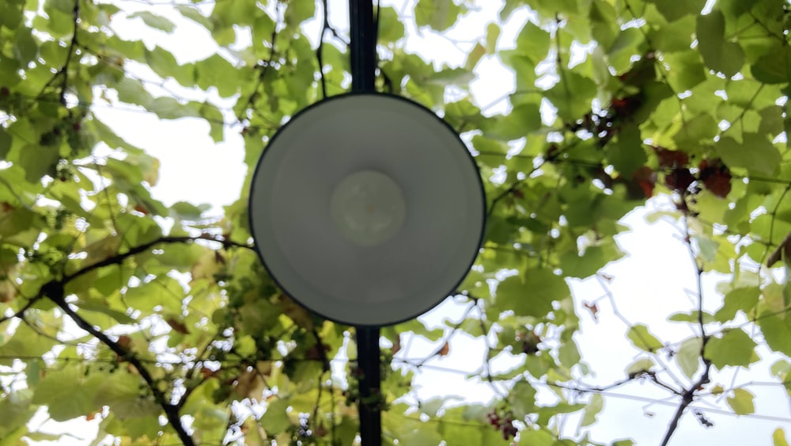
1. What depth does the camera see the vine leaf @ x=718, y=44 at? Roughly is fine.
I'd estimate 106 centimeters.
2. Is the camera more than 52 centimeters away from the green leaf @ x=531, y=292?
yes
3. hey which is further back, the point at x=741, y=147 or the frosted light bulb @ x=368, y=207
The point at x=741, y=147.
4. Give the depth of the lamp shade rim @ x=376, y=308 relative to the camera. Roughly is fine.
Roughly 93 centimeters.
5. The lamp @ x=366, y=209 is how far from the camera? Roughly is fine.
It's about 93 centimeters away.
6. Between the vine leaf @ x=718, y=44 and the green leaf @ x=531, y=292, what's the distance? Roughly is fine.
They're about 48 centimeters apart.
